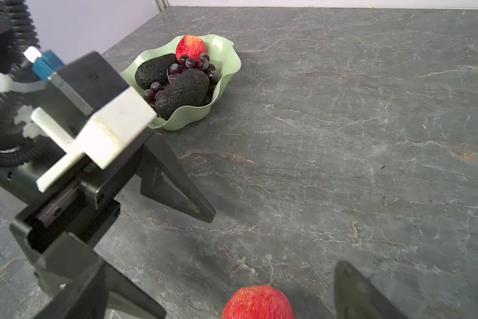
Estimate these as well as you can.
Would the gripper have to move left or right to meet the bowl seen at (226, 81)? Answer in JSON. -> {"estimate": "right"}
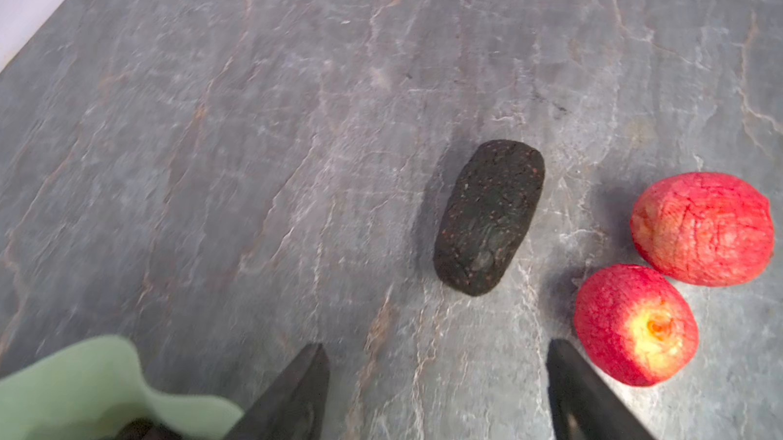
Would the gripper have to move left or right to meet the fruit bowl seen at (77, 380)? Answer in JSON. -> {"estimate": "left"}
